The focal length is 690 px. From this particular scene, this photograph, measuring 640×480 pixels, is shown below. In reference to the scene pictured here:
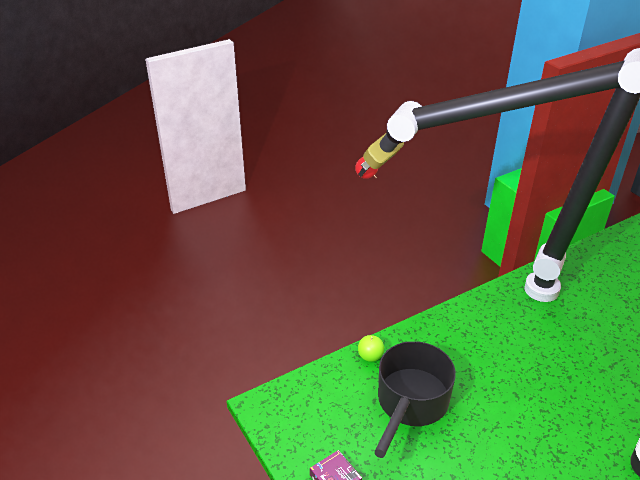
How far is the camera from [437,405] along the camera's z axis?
150.7 cm

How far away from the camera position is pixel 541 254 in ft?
5.89

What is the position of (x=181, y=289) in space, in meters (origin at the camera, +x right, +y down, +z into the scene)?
(-0.609, 0.217, 3.047)

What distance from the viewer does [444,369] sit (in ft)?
5.26

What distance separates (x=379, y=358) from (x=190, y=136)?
76.07 inches

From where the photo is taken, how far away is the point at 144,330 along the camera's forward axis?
2.86 m

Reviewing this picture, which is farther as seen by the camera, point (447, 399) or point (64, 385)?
point (64, 385)

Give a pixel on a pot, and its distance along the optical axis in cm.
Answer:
(415,381), 163.5 cm

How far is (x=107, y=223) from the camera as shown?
3.42 m

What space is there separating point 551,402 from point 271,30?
427.6 cm

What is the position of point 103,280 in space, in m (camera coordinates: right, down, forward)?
(-0.966, 0.181, 3.093)

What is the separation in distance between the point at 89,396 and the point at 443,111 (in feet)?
5.78

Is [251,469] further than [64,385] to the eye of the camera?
No

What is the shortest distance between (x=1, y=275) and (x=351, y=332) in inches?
63.02

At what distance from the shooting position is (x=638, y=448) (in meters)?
1.43

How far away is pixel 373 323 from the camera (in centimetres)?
288.6

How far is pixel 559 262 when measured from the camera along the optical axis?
5.824 ft

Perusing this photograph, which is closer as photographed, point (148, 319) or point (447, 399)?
point (447, 399)
